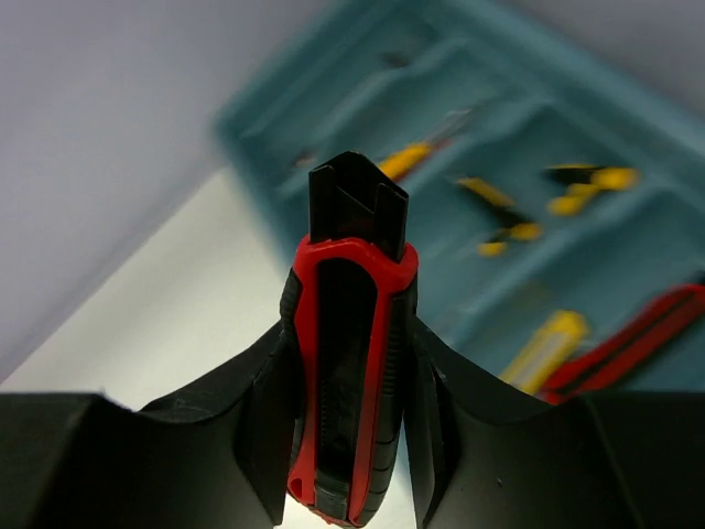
[request] Okay, the yellow knife at 545,351 versus the red-and-black utility knife at 350,364: which one's closer to the camera?
[a] the red-and-black utility knife
[b] the yellow knife
[reply] [a] the red-and-black utility knife
[request] camera to pixel 305,47 distance pls
[a] 0.298 m
[b] 0.180 m
[c] 0.493 m
[reply] [c] 0.493 m
[request] What depth does the camera see pixel 227,358 at?
[a] 0.153 m
[b] 0.281 m
[c] 0.515 m
[reply] [c] 0.515 m
